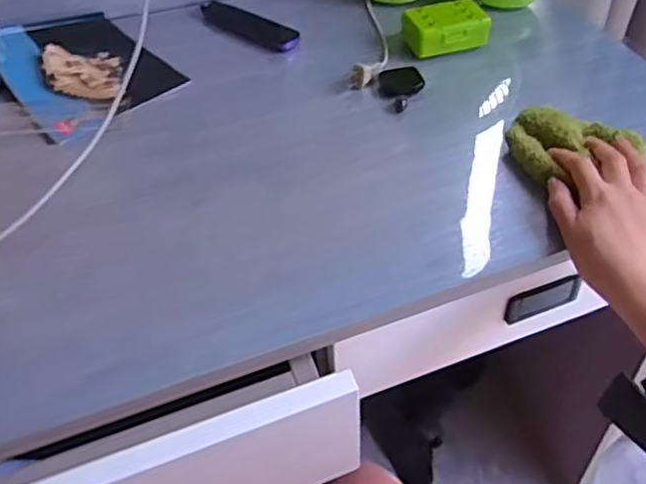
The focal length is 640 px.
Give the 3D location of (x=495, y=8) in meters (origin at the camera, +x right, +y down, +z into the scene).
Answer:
(0.216, -0.291, 0.752)

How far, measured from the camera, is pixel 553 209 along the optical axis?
0.498m

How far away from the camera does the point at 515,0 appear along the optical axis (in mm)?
733

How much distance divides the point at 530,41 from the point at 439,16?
192mm

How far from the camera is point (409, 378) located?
58.9cm

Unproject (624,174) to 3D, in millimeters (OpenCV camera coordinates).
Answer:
(242, -55, 493)

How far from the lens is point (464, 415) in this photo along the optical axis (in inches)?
45.68

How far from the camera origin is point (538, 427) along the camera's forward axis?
111.5 cm

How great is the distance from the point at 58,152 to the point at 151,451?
286 millimetres

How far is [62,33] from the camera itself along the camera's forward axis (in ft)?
2.340

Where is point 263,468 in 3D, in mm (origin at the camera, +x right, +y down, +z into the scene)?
(-43, 169, 514)

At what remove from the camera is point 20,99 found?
0.631 metres

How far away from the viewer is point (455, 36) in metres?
0.659

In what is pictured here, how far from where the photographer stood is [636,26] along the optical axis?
0.885 meters

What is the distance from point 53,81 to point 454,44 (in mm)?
419

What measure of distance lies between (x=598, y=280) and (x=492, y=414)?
0.753m
